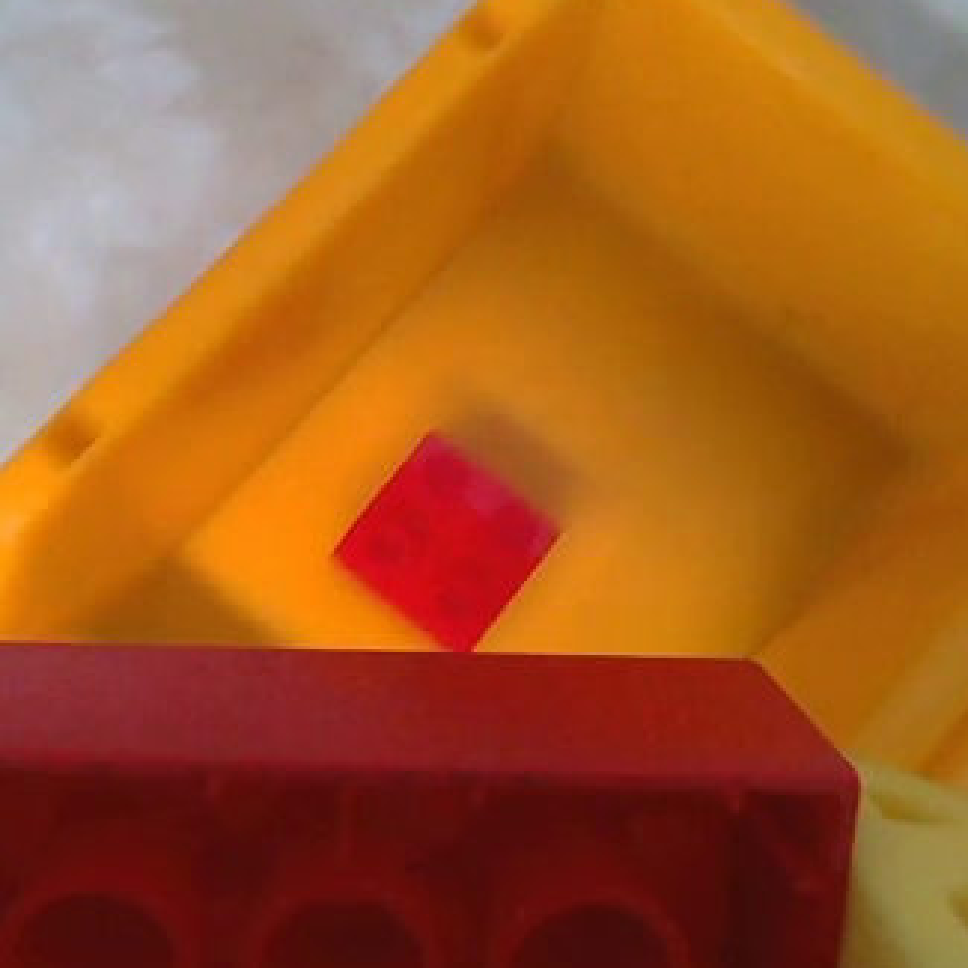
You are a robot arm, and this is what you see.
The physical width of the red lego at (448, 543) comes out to 3.0 centimetres.
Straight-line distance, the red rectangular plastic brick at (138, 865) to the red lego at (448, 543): 15.3 centimetres.
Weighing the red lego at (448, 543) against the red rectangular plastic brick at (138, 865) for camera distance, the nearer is the red rectangular plastic brick.
